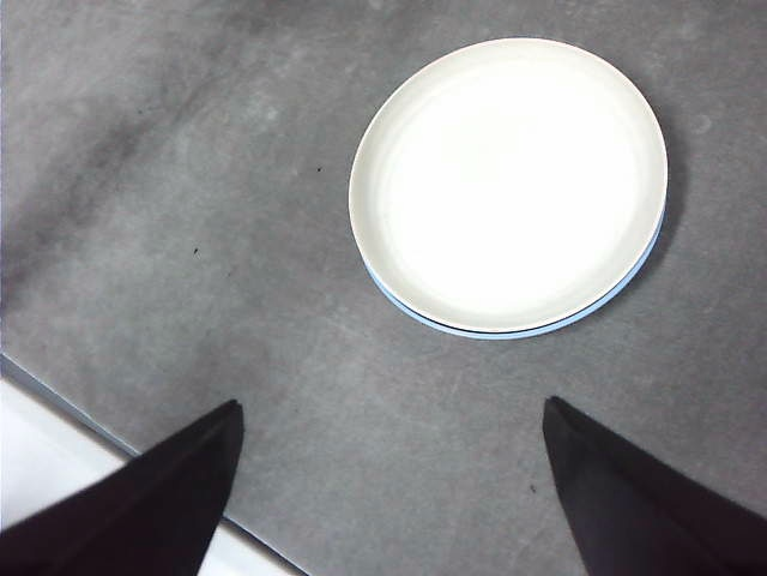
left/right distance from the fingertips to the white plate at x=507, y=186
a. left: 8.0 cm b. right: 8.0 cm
b
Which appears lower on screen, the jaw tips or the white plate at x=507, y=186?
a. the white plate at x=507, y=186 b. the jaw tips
b
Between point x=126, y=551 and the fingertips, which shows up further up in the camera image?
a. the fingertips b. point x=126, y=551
a
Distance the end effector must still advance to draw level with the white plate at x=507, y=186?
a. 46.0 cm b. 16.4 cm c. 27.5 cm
c
